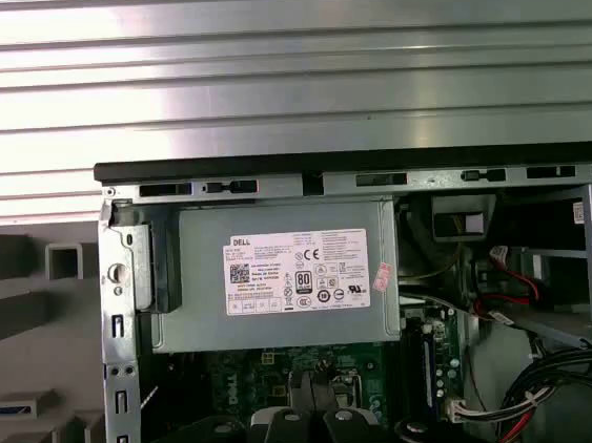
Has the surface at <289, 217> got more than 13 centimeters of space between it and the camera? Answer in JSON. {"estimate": true}
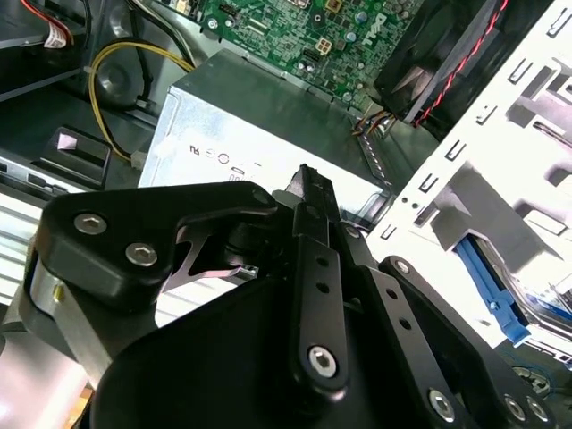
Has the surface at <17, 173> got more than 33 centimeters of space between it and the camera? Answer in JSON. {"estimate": false}
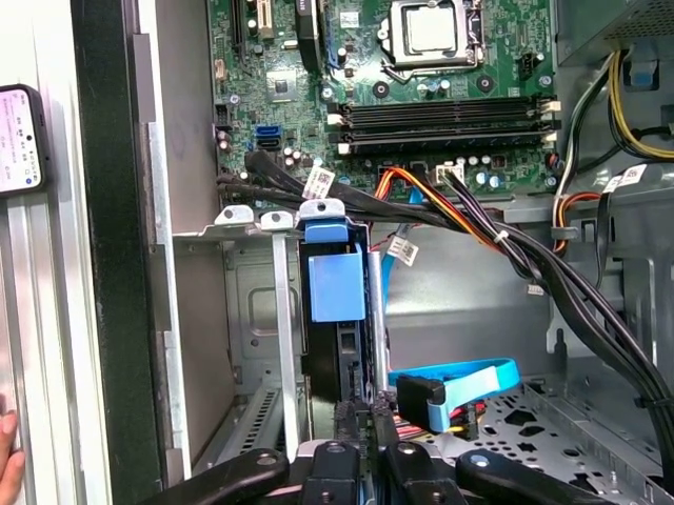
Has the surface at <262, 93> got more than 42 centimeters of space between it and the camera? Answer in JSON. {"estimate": false}
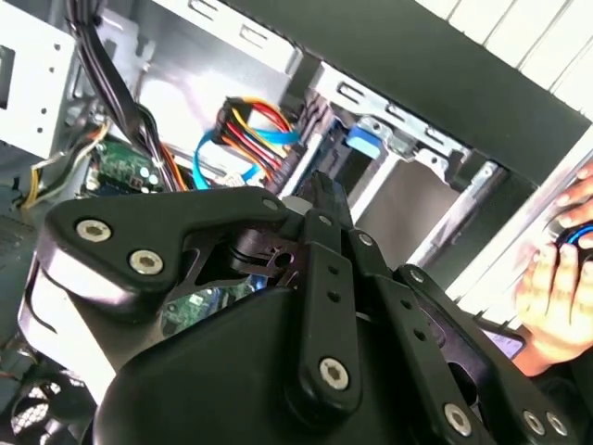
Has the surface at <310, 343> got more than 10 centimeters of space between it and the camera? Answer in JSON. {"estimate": false}
